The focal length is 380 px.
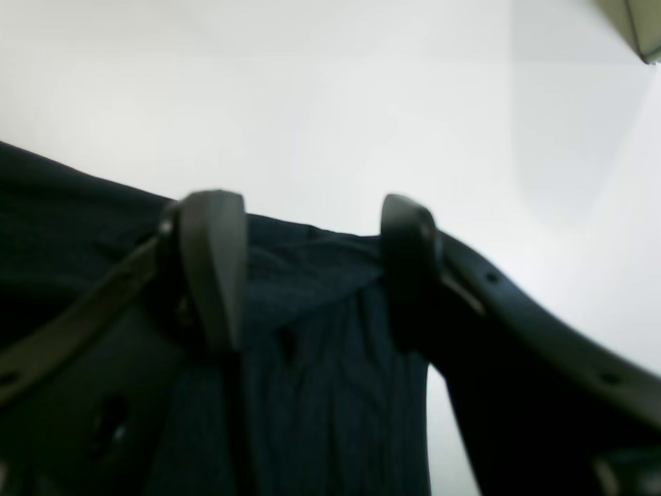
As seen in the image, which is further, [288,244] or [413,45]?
[413,45]

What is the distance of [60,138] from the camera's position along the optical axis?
201mm

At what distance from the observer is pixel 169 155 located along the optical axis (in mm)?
218

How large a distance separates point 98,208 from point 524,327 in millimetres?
206

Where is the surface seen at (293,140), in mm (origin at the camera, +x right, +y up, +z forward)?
(-24, 71, 246)

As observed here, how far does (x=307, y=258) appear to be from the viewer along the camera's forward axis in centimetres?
21.3

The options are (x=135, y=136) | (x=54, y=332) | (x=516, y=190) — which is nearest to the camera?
(x=54, y=332)

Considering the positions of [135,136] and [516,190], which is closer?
[135,136]

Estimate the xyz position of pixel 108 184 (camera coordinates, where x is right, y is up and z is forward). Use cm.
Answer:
(-12.2, 3.5, 20.0)

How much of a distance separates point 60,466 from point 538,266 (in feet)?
0.968

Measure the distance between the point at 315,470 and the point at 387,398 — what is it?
5.4 centimetres

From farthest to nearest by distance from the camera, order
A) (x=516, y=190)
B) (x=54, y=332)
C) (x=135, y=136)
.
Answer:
(x=516, y=190), (x=135, y=136), (x=54, y=332)

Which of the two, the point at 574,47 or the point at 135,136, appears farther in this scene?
the point at 574,47

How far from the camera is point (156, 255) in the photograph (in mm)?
82

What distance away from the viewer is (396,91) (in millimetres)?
286

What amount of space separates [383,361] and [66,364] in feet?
0.592

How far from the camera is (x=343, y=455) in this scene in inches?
7.84

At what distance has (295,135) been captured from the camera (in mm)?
248

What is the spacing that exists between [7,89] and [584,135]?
42.2 centimetres

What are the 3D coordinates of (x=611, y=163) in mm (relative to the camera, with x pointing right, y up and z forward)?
(241, 73, 336)

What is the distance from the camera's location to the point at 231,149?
0.231 meters

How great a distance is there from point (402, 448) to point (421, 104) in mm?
235

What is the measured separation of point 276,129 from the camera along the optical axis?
245 mm
